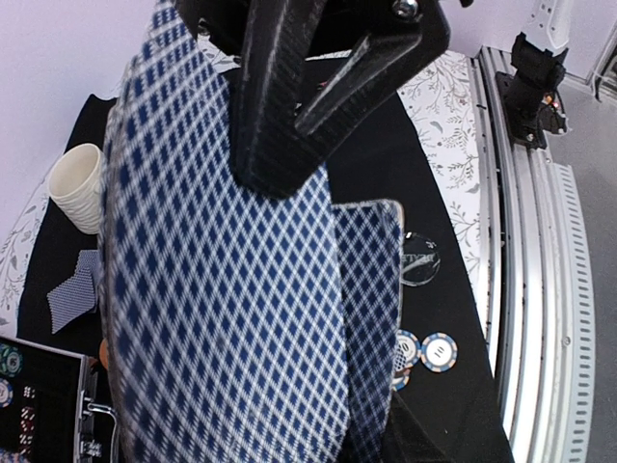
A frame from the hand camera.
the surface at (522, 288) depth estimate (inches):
12.6
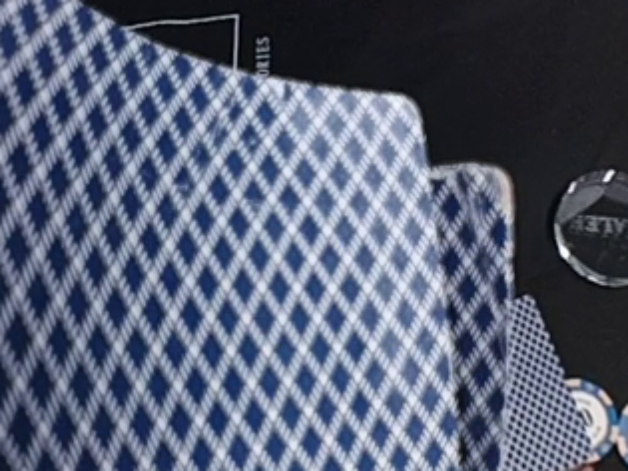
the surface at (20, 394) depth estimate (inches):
1.8
